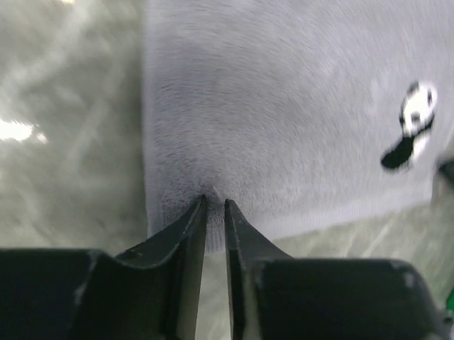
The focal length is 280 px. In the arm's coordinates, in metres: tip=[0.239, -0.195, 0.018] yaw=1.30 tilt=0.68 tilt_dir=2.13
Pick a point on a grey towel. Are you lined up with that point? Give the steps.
Grey towel: pixel (279, 105)
Going straight down, the gripper lands at: (210, 200)
Error right in the image ~ 0.043 m
Error up in the image ~ 0.048 m
Image right, in the arm's axes = (cos(yaw), sin(yaw)) = (cos(1.30), sin(1.30)) = (0.267, 0.964)
Image up, in the arm's axes = (-sin(yaw), cos(yaw)) = (-0.964, 0.267)
Move = error right * image right + error up * image up = 0.043 * (0.267, 0.964) + 0.048 * (-0.964, 0.267) = (-0.035, 0.054) m
Target = tip + move = (0.239, -0.195) + (-0.035, 0.054) = (0.204, -0.141) m
Length of the move = sqrt((-0.035)**2 + 0.054**2) = 0.064 m
Lined up (within 0.02 m)? 0.064 >= 0.02, so no
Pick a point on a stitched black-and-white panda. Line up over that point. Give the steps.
Stitched black-and-white panda: pixel (416, 116)
Going straight down, the gripper lands at: (210, 200)
Error right in the image ~ 0.171 m
Error up in the image ~ 0.032 m
Image right, in the arm's axes = (cos(yaw), sin(yaw)) = (cos(1.30), sin(1.30)) = (0.267, 0.964)
Image up, in the arm's axes = (-sin(yaw), cos(yaw)) = (-0.964, 0.267)
Move = error right * image right + error up * image up = 0.171 * (0.267, 0.964) + 0.032 * (-0.964, 0.267) = (0.015, 0.173) m
Target = tip + move = (0.239, -0.195) + (0.015, 0.173) = (0.254, -0.022) m
Length of the move = sqrt(0.015**2 + 0.173**2) = 0.174 m
Already lined up (within 0.02 m)? 0.174 >= 0.02, so no
